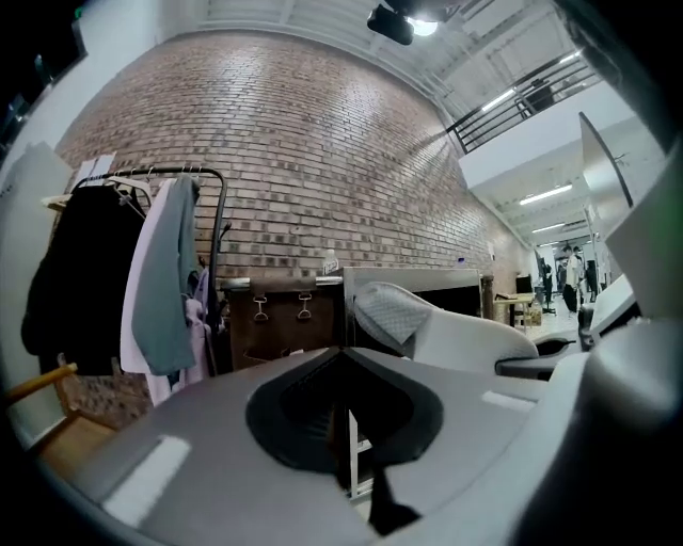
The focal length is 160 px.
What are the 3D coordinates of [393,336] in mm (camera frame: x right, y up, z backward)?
(86, -112, -254)

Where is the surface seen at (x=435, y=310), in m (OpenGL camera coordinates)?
(0.137, -0.059, -0.213)

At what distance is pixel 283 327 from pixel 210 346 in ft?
0.90

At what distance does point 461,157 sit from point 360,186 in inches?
120.51

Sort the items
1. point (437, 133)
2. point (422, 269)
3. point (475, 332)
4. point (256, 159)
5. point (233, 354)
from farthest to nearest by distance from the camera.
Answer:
point (437, 133) > point (256, 159) > point (422, 269) > point (233, 354) > point (475, 332)

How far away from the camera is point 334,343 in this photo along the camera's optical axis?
0.42 m

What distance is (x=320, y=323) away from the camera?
0.41m

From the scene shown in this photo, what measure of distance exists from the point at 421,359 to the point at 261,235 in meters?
0.83

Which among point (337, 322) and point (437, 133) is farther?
point (437, 133)

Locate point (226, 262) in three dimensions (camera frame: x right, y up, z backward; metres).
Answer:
(-0.557, 0.036, -0.679)

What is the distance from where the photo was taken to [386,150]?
129.6 centimetres

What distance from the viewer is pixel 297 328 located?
0.38 meters

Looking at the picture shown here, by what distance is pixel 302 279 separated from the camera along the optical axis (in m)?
0.38

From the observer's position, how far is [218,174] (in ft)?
1.68

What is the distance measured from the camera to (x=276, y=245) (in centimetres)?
79.3

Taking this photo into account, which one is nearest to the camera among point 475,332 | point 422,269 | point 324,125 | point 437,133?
point 475,332

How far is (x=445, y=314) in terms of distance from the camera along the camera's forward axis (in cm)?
20.3

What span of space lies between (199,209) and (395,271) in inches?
37.89

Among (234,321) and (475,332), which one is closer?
(475,332)

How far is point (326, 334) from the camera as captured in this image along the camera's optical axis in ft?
1.35

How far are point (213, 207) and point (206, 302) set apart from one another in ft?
1.77

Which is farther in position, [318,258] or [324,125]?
[324,125]

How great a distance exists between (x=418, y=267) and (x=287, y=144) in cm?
132.0
